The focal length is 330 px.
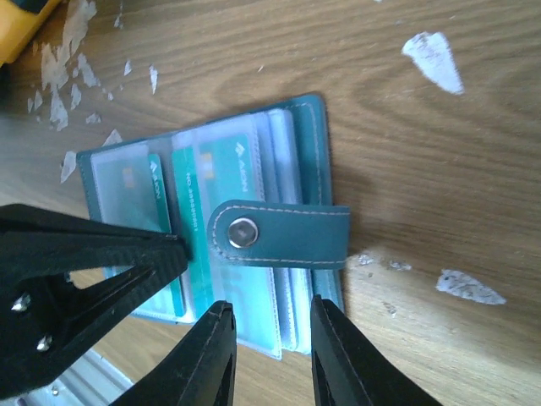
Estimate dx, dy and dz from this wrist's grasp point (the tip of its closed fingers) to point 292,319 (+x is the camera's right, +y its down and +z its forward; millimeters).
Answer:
(8, 12, 34)

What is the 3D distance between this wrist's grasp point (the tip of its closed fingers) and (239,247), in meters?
0.024

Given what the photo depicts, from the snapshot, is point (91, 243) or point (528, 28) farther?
point (91, 243)

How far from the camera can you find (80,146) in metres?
0.231

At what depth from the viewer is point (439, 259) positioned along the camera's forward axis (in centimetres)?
10.6

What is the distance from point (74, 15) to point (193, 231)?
0.558 ft

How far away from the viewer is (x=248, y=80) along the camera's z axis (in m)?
0.138

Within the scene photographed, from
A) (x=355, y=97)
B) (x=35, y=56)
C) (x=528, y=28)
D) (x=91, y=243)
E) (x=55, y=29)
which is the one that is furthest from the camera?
(x=35, y=56)

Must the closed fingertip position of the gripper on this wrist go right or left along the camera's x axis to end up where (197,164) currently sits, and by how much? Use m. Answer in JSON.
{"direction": "left", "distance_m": 0.033}

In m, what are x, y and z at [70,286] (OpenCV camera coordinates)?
(-0.098, 0.040, 0.160)

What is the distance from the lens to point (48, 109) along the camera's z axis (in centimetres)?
25.2

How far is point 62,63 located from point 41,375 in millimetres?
200

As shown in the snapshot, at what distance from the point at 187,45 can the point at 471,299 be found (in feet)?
0.512

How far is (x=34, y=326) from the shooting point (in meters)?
0.131

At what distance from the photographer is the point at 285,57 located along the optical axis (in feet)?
0.416

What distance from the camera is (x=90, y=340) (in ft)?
0.464

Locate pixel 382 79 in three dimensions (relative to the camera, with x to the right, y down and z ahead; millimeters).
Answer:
(36, -41, 107)

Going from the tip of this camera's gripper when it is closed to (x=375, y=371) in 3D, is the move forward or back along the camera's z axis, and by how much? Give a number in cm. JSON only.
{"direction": "back", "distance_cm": 3.9}

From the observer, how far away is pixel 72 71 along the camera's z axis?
0.727 ft

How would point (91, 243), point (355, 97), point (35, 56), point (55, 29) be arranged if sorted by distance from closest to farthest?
point (355, 97), point (91, 243), point (55, 29), point (35, 56)

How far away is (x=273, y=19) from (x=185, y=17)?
0.051 metres

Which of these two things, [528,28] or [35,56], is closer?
[528,28]

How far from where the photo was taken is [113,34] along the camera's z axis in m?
0.188

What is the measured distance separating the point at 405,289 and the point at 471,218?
0.033 metres

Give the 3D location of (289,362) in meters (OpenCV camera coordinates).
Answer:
(0.008, 0.072, 0.150)

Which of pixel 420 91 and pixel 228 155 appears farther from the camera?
pixel 228 155

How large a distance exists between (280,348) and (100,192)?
0.136 metres
